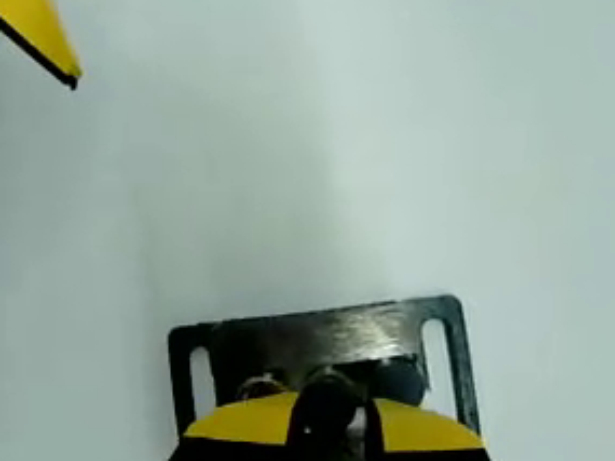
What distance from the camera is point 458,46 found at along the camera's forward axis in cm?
24.5

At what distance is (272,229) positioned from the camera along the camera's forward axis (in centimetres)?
22.4

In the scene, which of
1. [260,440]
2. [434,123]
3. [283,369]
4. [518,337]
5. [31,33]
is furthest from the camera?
[434,123]

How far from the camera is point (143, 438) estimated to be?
20.0 centimetres

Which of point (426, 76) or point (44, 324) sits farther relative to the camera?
point (426, 76)

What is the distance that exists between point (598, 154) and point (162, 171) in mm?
246

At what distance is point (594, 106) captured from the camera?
0.764 ft

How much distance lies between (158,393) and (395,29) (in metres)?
0.239

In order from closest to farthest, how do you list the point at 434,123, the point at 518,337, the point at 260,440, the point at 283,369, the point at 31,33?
the point at 260,440 < the point at 31,33 < the point at 283,369 < the point at 518,337 < the point at 434,123

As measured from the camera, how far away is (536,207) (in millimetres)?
220

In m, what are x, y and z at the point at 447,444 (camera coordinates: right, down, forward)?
(0.027, 0.044, 0.082)

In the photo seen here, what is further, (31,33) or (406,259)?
(406,259)

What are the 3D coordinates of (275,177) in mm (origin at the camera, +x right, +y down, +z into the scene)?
(-16, -26, 230)

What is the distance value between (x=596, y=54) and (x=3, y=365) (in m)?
0.410

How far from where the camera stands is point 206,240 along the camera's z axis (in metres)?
0.224

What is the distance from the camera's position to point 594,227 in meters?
0.216

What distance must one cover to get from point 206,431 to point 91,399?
15.7 cm

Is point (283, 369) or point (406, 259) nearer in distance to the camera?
point (283, 369)

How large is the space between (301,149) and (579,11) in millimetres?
221

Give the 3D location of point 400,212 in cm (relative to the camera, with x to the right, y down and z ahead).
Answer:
(4.6, -0.9, 22.3)

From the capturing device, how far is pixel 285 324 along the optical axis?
0.170m

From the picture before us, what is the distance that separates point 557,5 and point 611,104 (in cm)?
8.1

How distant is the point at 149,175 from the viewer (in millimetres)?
234
